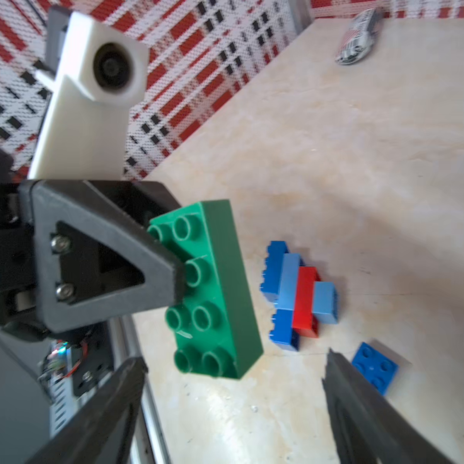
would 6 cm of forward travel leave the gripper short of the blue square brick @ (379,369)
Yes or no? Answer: Yes.
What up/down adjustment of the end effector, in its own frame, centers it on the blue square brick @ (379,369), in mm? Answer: 117 mm down.
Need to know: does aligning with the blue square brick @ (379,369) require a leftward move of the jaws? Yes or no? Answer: No.
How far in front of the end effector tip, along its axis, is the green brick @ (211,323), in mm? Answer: About 10 mm.
